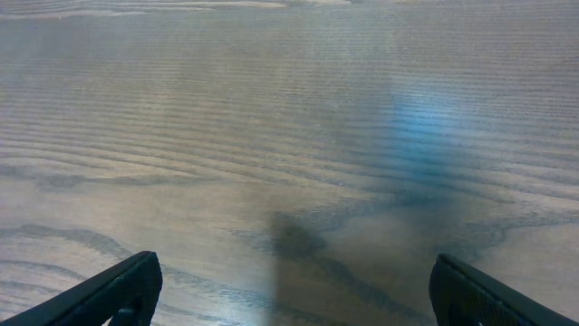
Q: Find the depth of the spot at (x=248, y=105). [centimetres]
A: It's 23.8 cm away.
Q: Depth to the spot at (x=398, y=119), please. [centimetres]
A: Somewhere near 20.8 cm.
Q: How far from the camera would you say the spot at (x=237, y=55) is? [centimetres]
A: Depth: 26.4 cm.
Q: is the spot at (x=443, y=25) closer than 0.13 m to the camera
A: no
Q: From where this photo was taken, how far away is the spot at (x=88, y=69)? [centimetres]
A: It's roughly 29.5 cm from the lens.
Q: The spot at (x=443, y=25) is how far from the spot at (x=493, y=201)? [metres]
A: Looks like 0.149 m.
